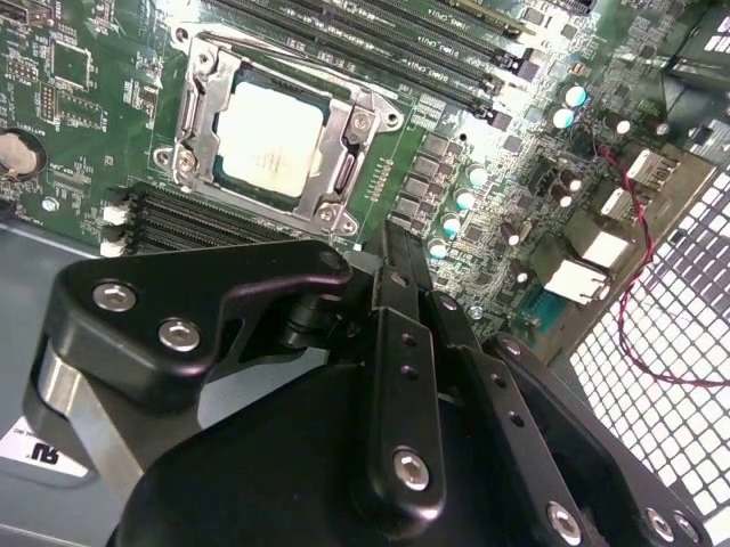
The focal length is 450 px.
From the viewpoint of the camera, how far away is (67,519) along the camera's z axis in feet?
0.458

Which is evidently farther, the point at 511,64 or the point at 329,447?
the point at 511,64

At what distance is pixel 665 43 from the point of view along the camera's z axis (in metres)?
0.179

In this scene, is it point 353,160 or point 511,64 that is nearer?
point 511,64

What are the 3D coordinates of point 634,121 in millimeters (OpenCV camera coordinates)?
(118, -65, 194)

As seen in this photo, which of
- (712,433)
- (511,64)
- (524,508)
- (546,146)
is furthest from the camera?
(546,146)

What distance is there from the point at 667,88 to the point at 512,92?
69mm

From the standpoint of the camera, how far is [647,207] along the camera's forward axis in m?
0.195

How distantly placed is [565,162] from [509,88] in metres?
0.050

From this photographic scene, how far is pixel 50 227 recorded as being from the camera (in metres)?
0.240

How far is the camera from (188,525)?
5.1 cm

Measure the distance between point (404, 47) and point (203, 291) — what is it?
5.84 inches

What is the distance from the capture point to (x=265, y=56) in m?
0.188

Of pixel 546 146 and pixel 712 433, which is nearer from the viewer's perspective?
pixel 712 433

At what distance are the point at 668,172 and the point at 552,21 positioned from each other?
8.0cm

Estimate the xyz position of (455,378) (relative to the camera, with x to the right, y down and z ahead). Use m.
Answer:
(0.020, 0.024, 0.100)

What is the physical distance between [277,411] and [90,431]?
0.092 feet

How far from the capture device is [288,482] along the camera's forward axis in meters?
0.061

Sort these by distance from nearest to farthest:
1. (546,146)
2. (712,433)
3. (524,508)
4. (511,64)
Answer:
(524,508), (712,433), (511,64), (546,146)

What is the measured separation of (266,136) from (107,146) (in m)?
0.081

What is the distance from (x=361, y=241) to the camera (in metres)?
0.233

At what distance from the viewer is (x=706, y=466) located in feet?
0.442

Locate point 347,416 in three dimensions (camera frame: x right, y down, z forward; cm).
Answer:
(-0.3, 2.5, 7.7)
